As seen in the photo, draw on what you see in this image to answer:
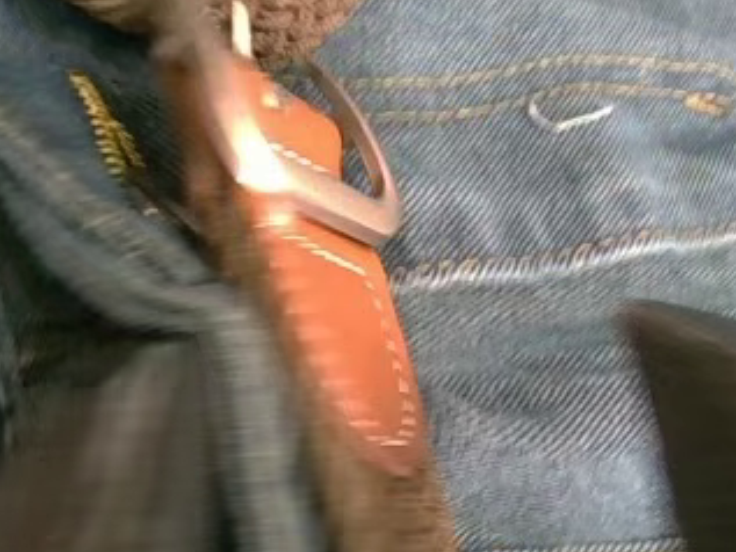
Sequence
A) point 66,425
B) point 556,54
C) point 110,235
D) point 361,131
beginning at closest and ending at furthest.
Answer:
point 66,425 < point 110,235 < point 361,131 < point 556,54

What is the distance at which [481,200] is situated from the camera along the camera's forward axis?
0.481ft

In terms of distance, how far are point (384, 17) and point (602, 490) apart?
8.3 centimetres

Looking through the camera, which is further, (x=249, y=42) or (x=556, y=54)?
(x=556, y=54)

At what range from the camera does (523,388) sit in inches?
5.24

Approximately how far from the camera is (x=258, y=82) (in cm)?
10.6

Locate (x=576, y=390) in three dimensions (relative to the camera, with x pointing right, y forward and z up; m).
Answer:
(0.031, 0.135, -0.017)

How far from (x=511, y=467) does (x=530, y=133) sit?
0.06 meters

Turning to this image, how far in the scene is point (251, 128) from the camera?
0.10 meters

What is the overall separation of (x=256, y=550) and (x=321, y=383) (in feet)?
0.06

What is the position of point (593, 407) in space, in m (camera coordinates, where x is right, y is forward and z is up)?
(0.033, 0.134, -0.019)

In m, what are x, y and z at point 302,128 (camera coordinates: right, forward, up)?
(-0.008, 0.109, 0.017)

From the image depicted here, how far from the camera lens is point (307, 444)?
90 millimetres

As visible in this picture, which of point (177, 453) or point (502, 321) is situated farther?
point (502, 321)

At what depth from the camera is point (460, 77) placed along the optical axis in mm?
155

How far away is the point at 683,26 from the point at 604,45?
0.03 meters

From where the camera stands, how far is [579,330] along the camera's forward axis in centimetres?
14.2

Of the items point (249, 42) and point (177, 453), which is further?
point (249, 42)

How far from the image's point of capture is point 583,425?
0.434ft

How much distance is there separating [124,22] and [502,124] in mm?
66

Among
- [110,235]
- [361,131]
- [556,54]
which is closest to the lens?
[110,235]

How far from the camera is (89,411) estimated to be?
8.0 centimetres

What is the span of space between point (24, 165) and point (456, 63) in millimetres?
79
